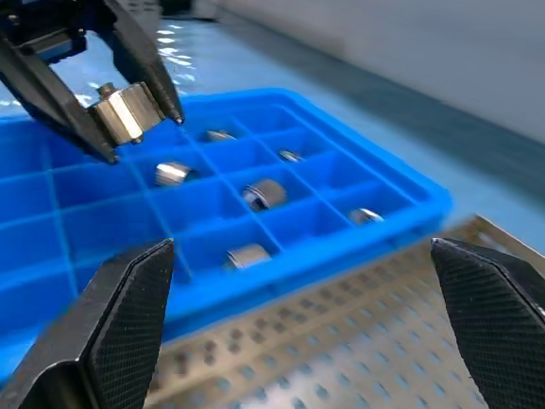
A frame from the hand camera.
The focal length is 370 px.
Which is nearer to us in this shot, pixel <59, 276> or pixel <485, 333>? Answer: pixel <485, 333>
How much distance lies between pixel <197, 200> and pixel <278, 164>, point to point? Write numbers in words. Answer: seven centimetres
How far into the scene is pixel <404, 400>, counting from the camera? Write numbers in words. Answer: nineteen centimetres
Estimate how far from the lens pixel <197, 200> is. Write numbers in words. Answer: twenty-six centimetres
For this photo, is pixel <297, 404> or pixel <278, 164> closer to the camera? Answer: pixel <297, 404>
